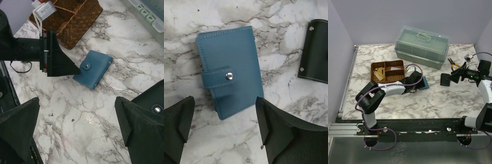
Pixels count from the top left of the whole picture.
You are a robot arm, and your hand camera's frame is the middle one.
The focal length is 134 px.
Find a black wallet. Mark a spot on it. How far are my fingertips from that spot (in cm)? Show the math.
Where the fingertips would meet: pixel (224, 100), depth ≈ 14.9 cm
Black wallet: pixel (320, 54), depth ≈ 23.7 cm
Forward = object depth − fingertip depth = 23.7 − 14.9 = 8.8 cm
Right of the fingertips ≈ 16.7 cm
Down from the fingertips ≈ -7.0 cm
Distance = √(forward² + right² + down²) = √(8.8² + 16.7² + (-7.0)²) = 20.1 cm
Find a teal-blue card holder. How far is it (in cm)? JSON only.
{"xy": [229, 71], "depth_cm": 16.1}
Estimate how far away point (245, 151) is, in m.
0.22
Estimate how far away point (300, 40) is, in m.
0.24
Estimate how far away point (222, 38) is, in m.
0.15
